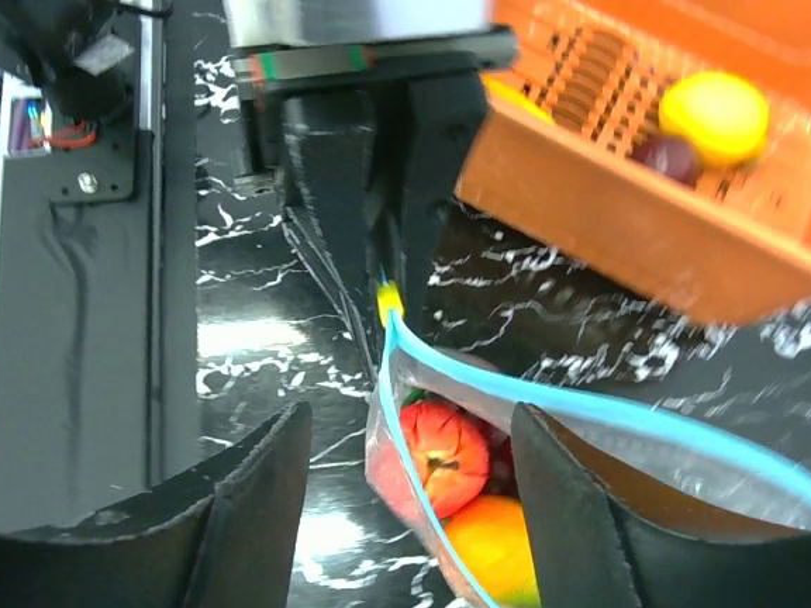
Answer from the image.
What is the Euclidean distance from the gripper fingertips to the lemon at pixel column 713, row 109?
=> The gap is 425 mm.
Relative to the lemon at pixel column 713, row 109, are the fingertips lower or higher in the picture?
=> The fingertips are lower in the picture.
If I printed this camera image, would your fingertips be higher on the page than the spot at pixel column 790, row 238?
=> No.
